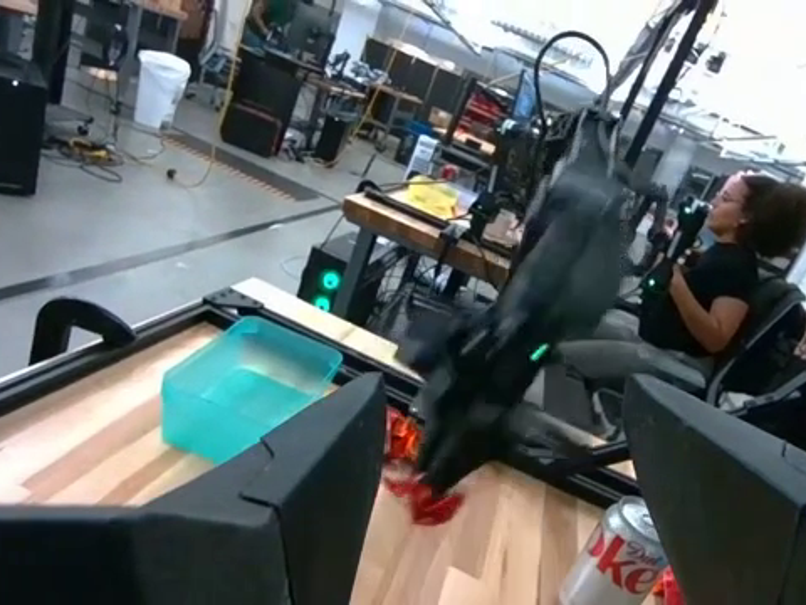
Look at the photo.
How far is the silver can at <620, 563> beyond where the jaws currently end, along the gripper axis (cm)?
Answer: 27 centimetres
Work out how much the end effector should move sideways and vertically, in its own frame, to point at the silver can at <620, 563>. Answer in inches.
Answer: right 5 inches, down 12 inches
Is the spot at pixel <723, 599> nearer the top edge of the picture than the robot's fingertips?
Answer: no
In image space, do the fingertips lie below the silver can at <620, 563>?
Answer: no
